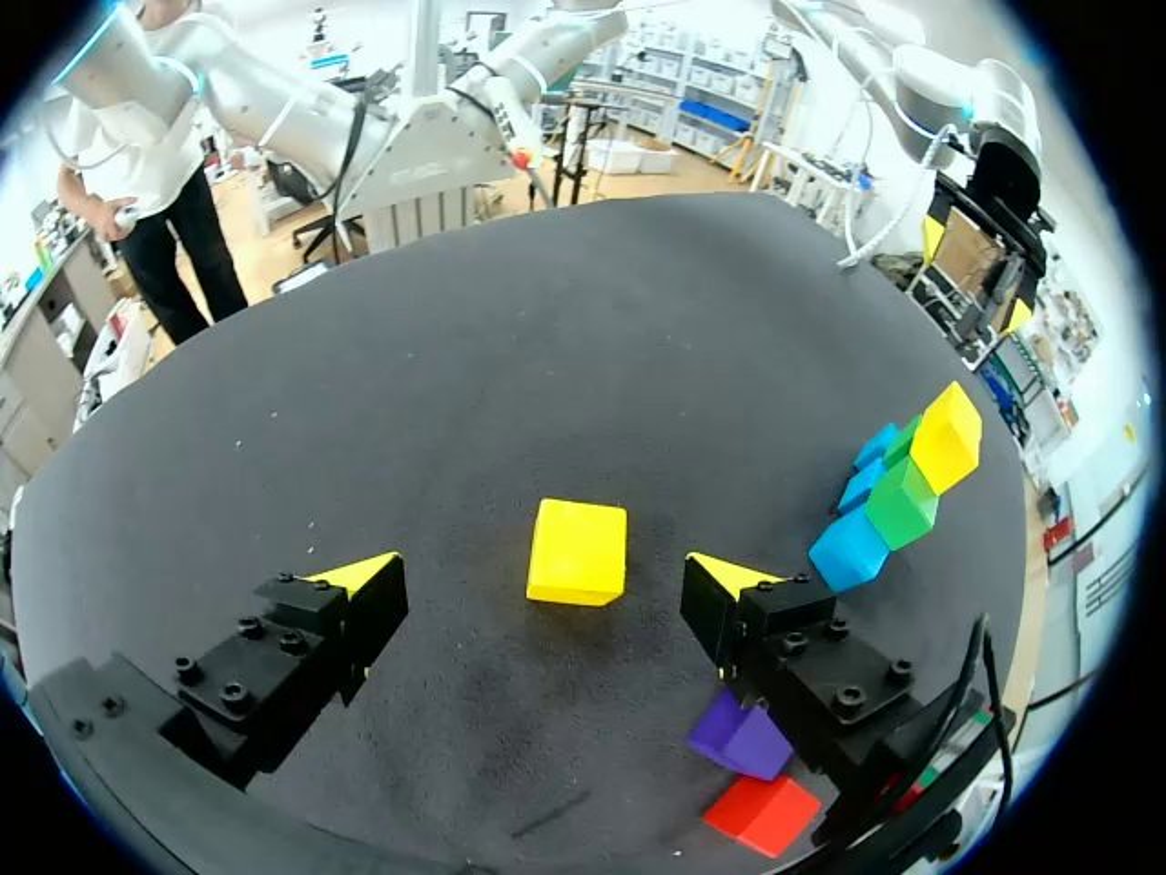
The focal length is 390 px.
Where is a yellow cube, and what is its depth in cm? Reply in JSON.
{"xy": [580, 538], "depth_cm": 12.2}
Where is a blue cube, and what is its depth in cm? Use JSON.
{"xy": [848, 555], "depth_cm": 13.6}
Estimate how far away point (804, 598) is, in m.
0.062
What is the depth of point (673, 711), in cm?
11.4
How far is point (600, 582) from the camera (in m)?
0.115
